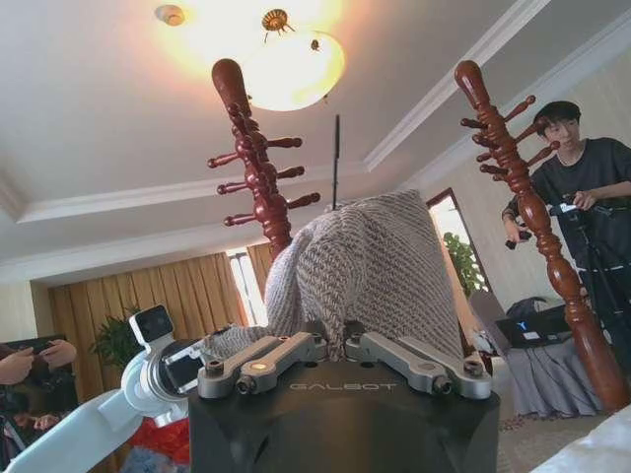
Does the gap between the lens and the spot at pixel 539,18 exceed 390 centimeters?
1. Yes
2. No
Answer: 2
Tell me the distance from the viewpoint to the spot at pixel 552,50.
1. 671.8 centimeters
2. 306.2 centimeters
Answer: 2
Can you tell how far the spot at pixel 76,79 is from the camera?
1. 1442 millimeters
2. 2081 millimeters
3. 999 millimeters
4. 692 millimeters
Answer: 2
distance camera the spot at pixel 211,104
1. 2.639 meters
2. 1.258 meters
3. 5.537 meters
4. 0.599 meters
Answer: 1
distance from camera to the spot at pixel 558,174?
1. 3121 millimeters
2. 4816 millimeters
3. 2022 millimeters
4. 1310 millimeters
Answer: 3
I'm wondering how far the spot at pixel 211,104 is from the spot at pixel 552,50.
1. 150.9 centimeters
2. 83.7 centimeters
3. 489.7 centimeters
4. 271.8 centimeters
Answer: 4
